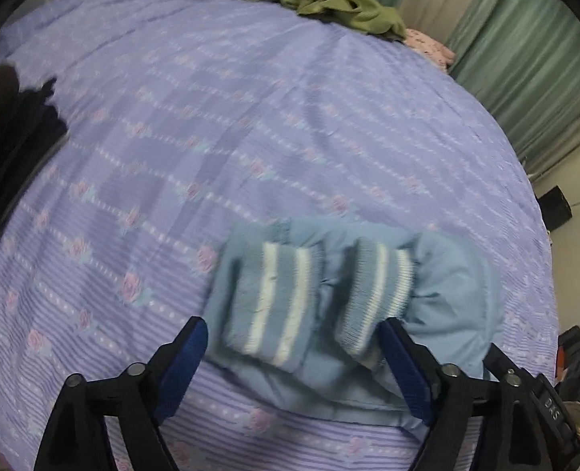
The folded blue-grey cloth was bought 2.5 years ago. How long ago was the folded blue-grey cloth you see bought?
It was bought 2.5 years ago.
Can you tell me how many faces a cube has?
A cube has six faces.
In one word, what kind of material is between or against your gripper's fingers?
Fabric
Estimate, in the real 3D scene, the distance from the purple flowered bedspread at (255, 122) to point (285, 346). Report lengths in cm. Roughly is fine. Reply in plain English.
My estimate is 23 centimetres.
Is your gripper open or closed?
My gripper is open.
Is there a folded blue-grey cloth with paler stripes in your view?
Yes, there is.
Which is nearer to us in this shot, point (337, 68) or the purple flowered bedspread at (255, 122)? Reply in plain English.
The nearer one is the purple flowered bedspread at (255, 122).
